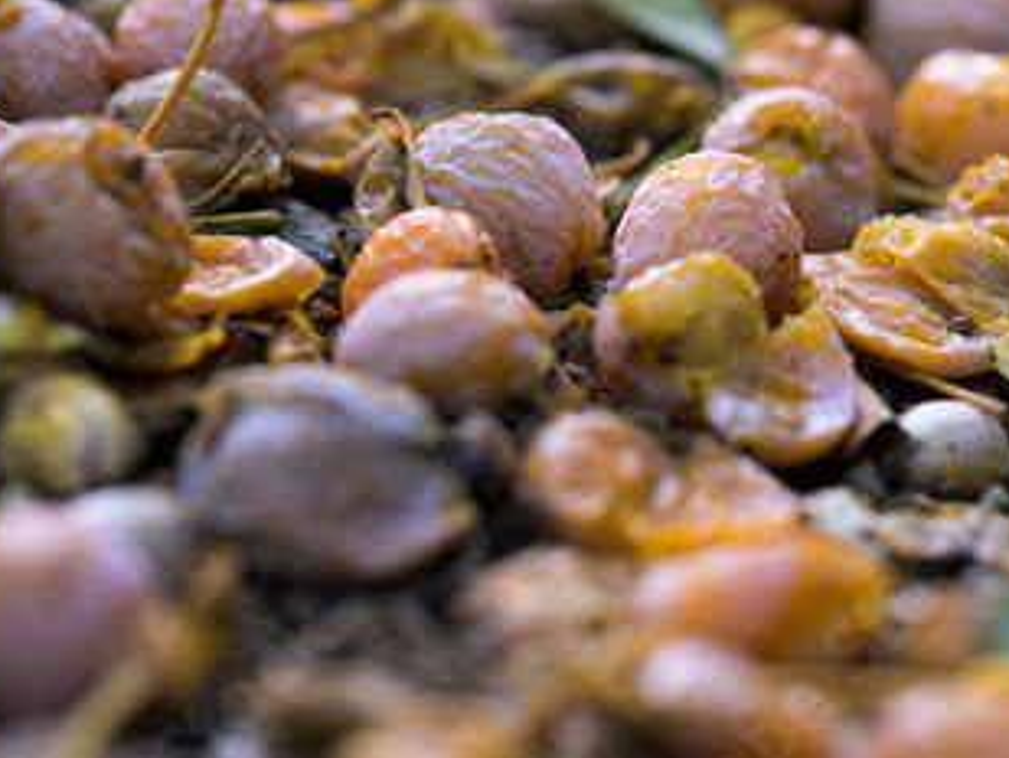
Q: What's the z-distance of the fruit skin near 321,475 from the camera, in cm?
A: 23.3 cm
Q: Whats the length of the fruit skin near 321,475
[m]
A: 0.030 m
